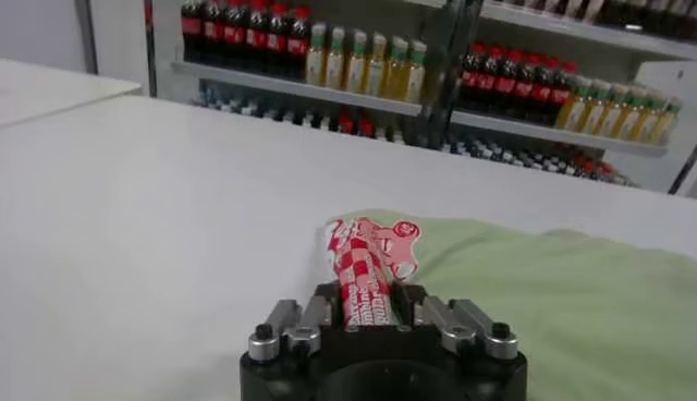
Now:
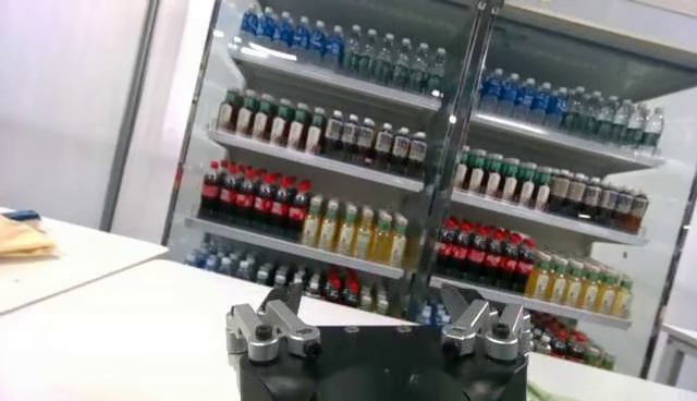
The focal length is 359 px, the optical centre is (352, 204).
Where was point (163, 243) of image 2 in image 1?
[152, 91]
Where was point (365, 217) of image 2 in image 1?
[376, 45]
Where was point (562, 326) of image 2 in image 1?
[588, 158]
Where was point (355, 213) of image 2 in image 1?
[365, 40]
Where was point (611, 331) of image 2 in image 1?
[642, 160]
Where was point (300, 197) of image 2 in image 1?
[298, 26]
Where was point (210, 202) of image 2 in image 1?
[195, 39]
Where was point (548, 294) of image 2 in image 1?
[581, 124]
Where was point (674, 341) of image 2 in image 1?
out of view
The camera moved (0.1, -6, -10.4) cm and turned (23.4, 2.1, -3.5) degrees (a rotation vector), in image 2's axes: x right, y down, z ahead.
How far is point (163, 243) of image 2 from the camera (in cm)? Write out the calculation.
In image 1: (152, 91)
Lens distortion: small
Without the rotation = (152, 91) rotated by (-23.4, -2.1, 3.5) degrees = (147, 228)
Parallax in x = 147 - 163 = -16 px
Pixels from centre = 147 - 352 = -205 px
Depth = (focal length * move right - pixels from centre * move ahead) / parallax = (359 * 0.1 - (-205) * (-10.4)) / (-16) = (35.9 - 2132) / (-16) = -2096.1 / (-16) = 131.0 cm
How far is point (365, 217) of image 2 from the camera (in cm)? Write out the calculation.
In image 1: (376, 45)
Lens distortion: small
Without the rotation = (376, 45) rotated by (-23.4, -2.1, 3.5) degrees = (366, 202)
Parallax in y = 202 - 217 = -15 px
Pixels from centre = 202 - 204 = -2 px
Depth = (focal length * move down - pixels from centre * move ahead) / parallax = (359 * (-6) - (-2) * (-10.4)) / (-15) = (-2154 - 20.8) / (-15) = -2174.8 / (-15) = 145.0 cm
